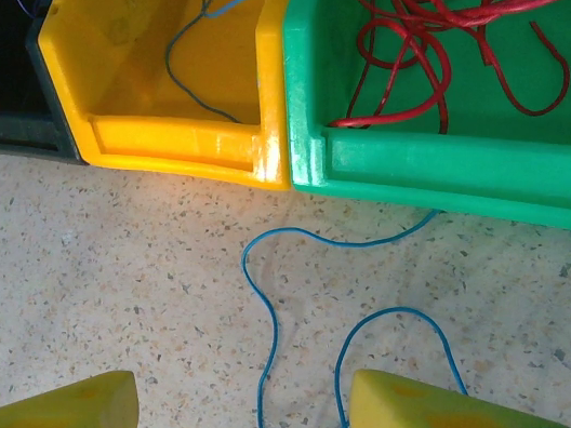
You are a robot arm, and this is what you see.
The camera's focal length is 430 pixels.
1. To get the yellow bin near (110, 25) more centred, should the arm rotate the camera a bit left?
Yes.
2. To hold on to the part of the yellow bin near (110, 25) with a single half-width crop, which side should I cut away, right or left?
Right.
